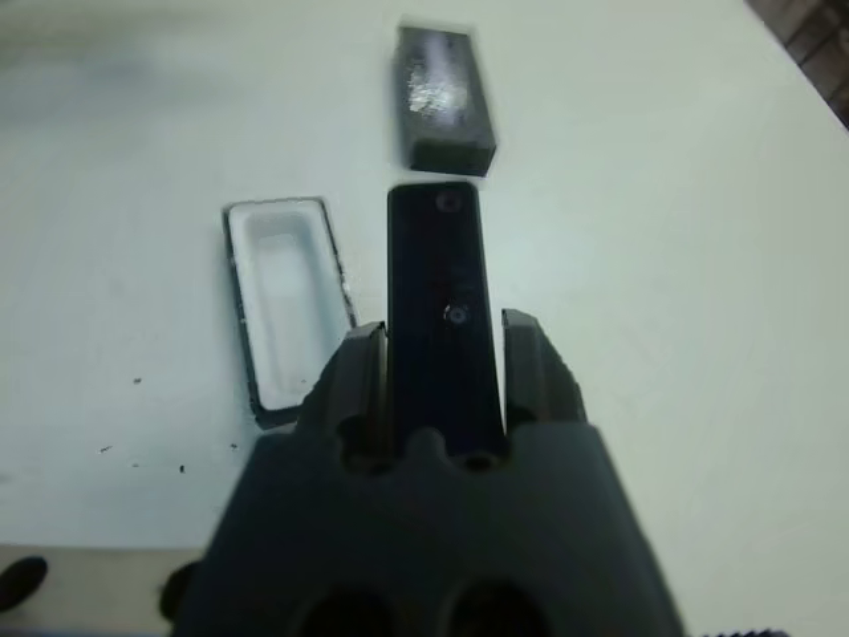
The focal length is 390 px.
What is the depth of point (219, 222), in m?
0.209
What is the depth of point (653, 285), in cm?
26.4
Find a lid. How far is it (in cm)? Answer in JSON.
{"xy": [445, 94], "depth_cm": 24.8}
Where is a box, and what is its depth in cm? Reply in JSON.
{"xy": [283, 299], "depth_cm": 19.4}
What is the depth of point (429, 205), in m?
0.111
